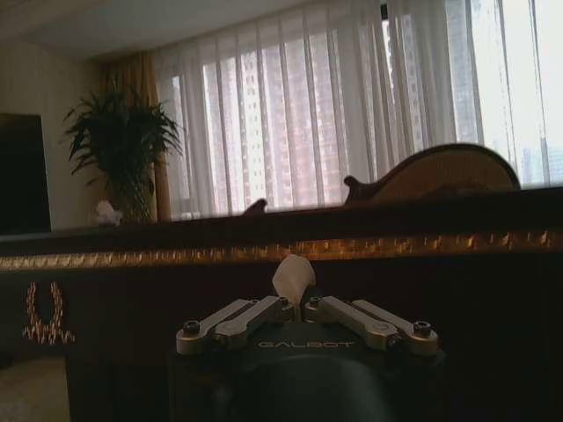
distance from camera to pixel (327, 43): 255 cm.
measured depth of pixel (542, 105): 210 cm.
pixel (327, 43) to pixel (369, 149) straight line: 86 cm.
